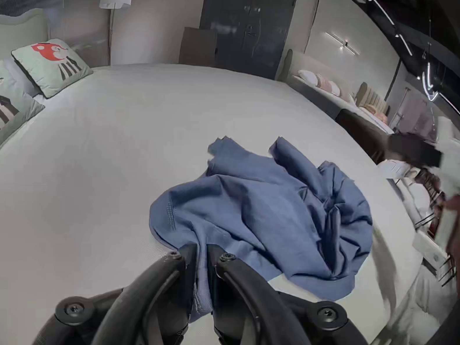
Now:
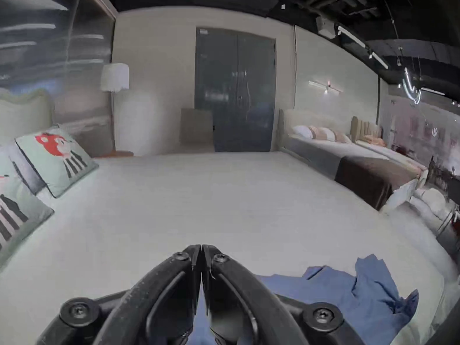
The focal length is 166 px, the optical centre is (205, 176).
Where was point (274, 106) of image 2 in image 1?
[283, 46]
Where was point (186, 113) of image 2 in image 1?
[189, 32]
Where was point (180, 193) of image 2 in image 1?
[174, 86]
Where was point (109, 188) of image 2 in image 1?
[103, 84]
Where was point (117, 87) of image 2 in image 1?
[118, 4]
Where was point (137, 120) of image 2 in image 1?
[136, 39]
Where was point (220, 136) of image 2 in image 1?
[221, 62]
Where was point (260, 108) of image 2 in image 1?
[268, 43]
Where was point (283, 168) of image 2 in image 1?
[282, 91]
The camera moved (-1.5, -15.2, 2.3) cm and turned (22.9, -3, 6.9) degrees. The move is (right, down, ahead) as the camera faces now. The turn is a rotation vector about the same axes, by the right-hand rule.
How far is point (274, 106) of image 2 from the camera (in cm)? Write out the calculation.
Match in image 1: (283, 46)
Lens distortion: too large to triangulate
Depth by eye ~ 269.3 cm
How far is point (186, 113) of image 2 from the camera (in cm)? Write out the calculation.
Match in image 1: (189, 32)
Lens distortion: too large to triangulate
Depth by eye ~ 181.4 cm
